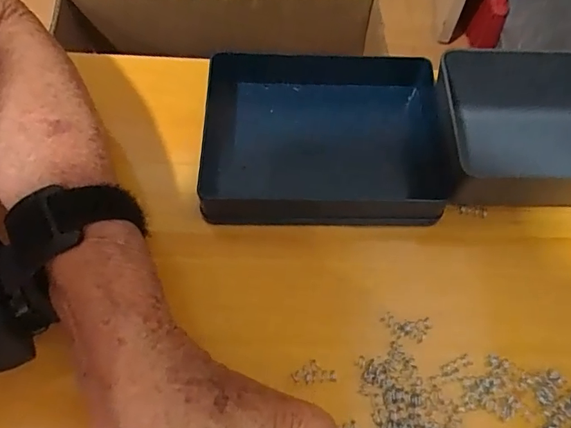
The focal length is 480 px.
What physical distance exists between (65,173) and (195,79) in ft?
0.439

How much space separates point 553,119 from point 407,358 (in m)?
0.200

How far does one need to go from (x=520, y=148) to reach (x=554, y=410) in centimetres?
18.1

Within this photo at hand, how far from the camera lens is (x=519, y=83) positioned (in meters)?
0.302

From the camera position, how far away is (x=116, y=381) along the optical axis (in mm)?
184

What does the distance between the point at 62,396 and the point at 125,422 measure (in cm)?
10.2

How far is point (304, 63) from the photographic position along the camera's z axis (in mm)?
315

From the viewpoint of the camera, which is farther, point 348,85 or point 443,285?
point 348,85

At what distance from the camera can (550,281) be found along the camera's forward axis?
0.282 m

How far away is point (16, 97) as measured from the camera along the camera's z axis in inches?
9.43

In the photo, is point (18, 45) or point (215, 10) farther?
point (215, 10)

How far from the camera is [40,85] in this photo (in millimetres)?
244

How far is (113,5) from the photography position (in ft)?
2.177

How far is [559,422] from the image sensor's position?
0.249 metres

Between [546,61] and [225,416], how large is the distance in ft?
0.890

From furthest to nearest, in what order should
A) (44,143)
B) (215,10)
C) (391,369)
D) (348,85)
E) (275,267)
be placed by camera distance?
(215,10) → (348,85) → (275,267) → (391,369) → (44,143)

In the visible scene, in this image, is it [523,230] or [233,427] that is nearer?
[233,427]

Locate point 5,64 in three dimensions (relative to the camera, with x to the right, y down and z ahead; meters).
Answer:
(-0.140, -0.076, 0.245)

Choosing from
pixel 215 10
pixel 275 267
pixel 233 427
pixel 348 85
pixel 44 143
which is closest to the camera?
pixel 233 427

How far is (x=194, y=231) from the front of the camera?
0.294 m

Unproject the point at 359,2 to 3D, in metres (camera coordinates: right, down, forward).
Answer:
(0.104, -0.297, 0.653)

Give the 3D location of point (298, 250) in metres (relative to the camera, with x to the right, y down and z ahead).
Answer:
(0.009, 0.022, 0.292)

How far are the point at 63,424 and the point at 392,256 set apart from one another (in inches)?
7.73
